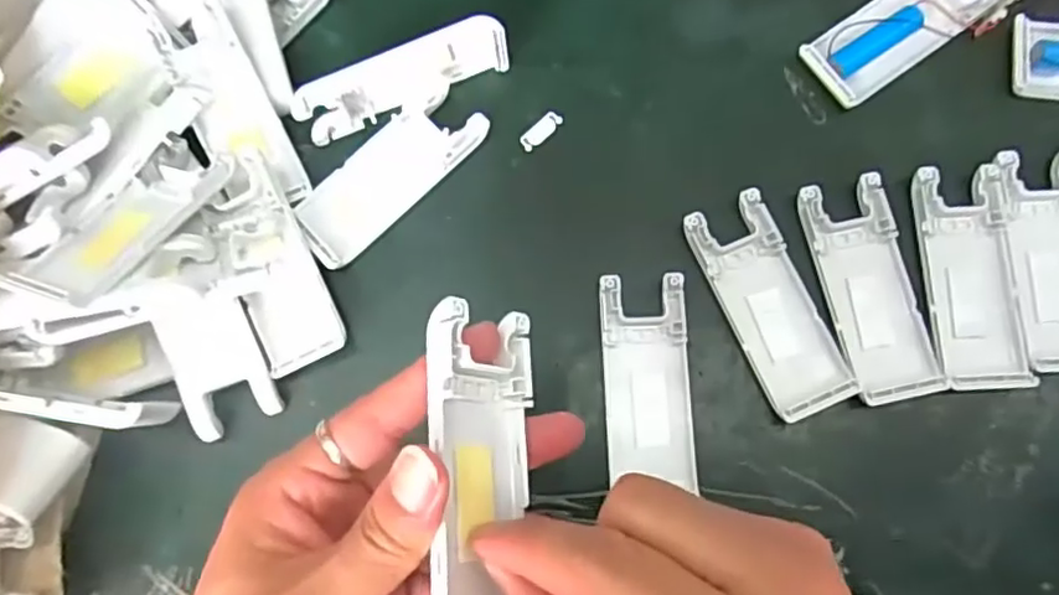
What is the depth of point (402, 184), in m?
0.358
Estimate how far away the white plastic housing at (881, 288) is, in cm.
34.2
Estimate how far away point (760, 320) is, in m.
0.337
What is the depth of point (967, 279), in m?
0.333
